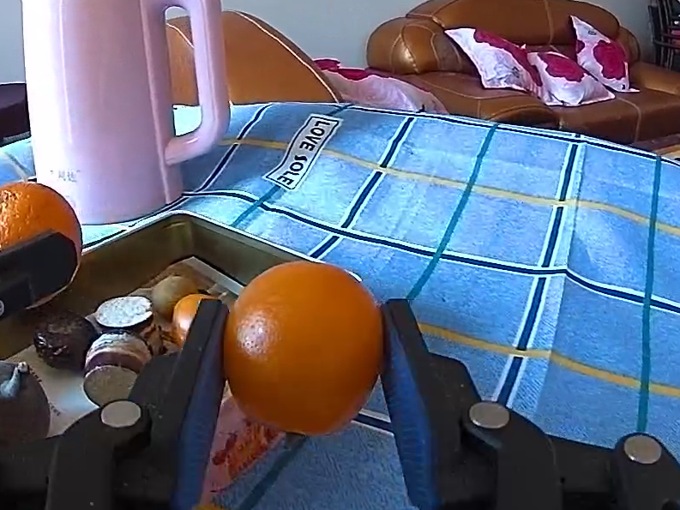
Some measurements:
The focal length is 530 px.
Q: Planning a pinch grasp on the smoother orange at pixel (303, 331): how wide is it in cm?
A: 3.3 cm
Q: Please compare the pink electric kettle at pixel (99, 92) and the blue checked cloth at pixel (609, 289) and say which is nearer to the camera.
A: the blue checked cloth
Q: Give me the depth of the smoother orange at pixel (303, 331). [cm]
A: 10.3 cm
